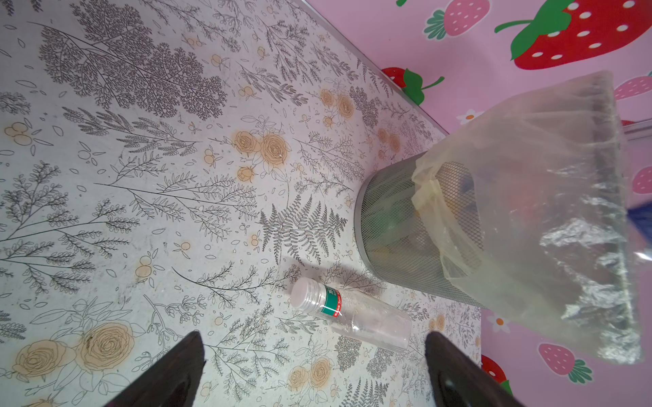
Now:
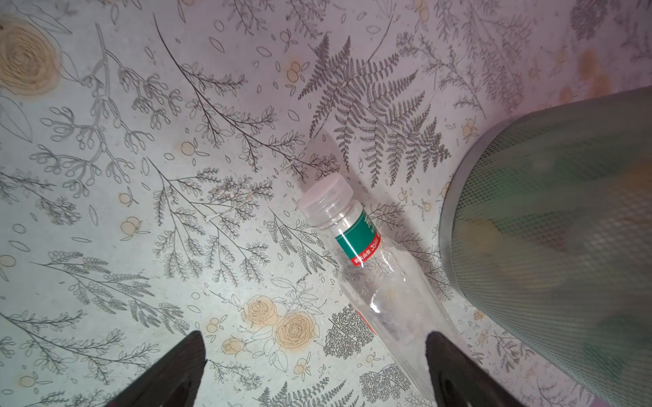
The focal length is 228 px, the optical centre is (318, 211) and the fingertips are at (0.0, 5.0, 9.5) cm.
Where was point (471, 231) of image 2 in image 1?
[376, 255]
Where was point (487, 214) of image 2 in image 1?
[378, 245]
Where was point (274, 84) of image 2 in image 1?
[247, 253]
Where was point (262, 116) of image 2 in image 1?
[249, 273]
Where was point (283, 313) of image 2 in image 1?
[309, 368]
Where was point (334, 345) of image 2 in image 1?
[344, 362]
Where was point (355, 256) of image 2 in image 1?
[335, 312]
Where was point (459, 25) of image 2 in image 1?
[319, 161]
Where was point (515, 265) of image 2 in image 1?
[401, 264]
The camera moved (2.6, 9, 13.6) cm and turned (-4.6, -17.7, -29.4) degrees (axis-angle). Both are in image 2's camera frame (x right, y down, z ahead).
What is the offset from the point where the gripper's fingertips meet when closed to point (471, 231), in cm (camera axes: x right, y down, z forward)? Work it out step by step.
In image 1: (376, 255)
Lens distortion: small
With the camera's turn undone = (376, 255) rotated by (4.6, 17.7, 29.4) degrees = (426, 285)
Parallax in y = 285 - 231 = 54 px
Pixels from centre = 285 - 211 = 74 px
Depth = (focal length * move down - pixels from centre * move ahead) / parallax = (228 * 9 - 74 * 13.6) / 54 = (2052 - 1006.4) / 54 = 1045.6 / 54 = 19.4 cm
Right of the camera = (x - centre x) * depth / focal length = (471 - 318) * 19.4 / 228 = 13.0 cm
Down from the camera = (y - centre y) * depth / focal length = (231 - 211) * 19.4 / 228 = 1.7 cm
From the fingertips = (right, down, depth) - fingertips = (13.0, 1.7, 19.4) - (0.0, 5.0, 9.5) = (13.0, -3.3, 9.9) cm
Between the fingers? no
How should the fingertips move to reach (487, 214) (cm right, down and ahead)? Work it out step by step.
In image 1: (378, 245)
Lens distortion: small
With the camera's turn undone = (378, 245) rotated by (4.6, 17.7, 29.4) degrees = (434, 277)
Parallax in y = 277 - 214 = 63 px
Pixels from centre = 277 - 211 = 66 px
Depth = (focal length * move down - pixels from centre * move ahead) / parallax = (228 * 9 - 66 * 13.6) / 63 = (2052 - 897.6) / 63 = 1154.4 / 63 = 18.3 cm
Right of the camera = (x - centre x) * depth / focal length = (487 - 318) * 18.3 / 228 = 13.6 cm
Down from the camera = (y - centre y) * depth / focal length = (214 - 211) * 18.3 / 228 = 0.2 cm
From the fingertips = (right, down, depth) - fingertips = (13.6, 0.2, 18.3) - (0.0, 5.0, 9.5) = (13.6, -4.8, 8.8) cm
Between the fingers? no
